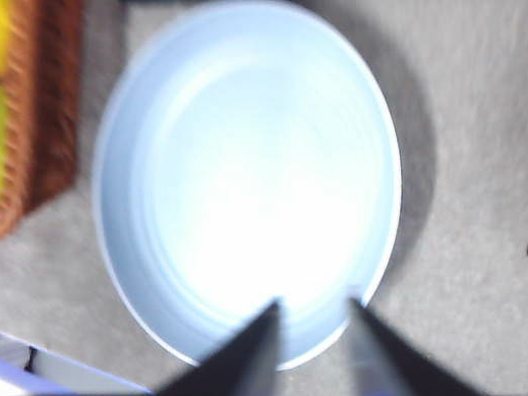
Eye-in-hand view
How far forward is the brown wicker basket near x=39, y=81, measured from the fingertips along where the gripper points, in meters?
0.189 m.
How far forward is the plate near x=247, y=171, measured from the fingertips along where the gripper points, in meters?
0.156 m.
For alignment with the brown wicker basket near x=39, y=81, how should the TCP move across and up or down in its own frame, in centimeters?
Left: 16.9 cm, up: 4.8 cm.
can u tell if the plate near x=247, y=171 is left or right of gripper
Left.
